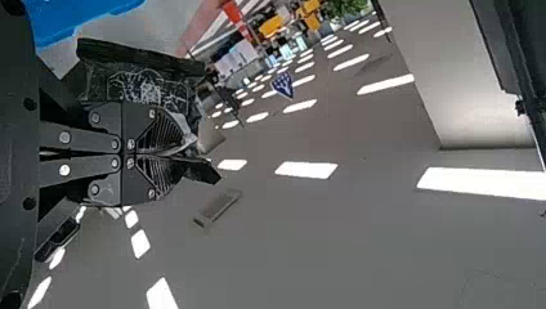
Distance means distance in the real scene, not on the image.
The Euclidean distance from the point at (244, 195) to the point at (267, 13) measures 6.1 m.
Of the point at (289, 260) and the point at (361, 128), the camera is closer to the point at (289, 260).
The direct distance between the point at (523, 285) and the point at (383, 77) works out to 4.3 m.
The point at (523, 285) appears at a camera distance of 1.5 m.
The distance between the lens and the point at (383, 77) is 5.1 m.
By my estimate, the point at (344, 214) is 2.7 m from the camera.
